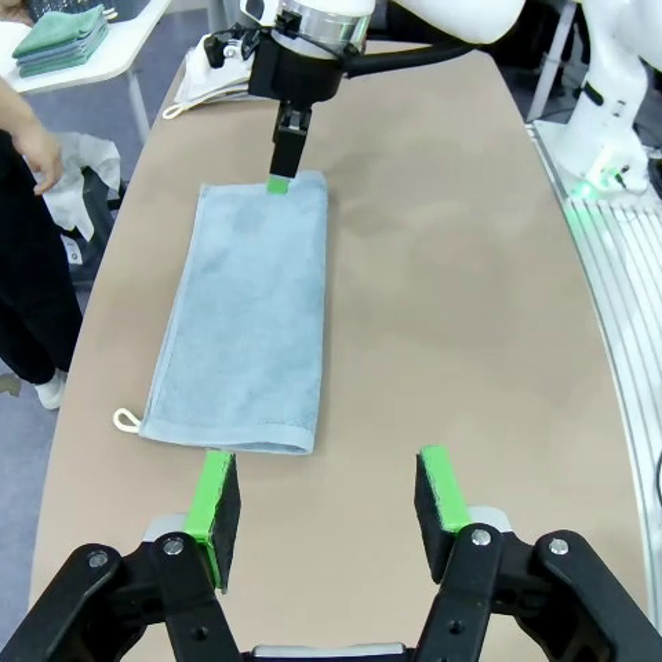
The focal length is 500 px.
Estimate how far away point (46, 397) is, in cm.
133.1
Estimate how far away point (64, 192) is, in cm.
127.3
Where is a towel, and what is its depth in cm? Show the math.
Position in the image: (247, 317)
Endpoints: (175, 300), (325, 316)
Span in pixels = sqrt((325 - 175)^2 + (316 - 300)^2) = 151 px
True span: about 16.8 cm
Depth = focal length * true span / span in pixels = 500 * 16.8 / 151 = 55.6 cm
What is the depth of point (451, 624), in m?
0.076
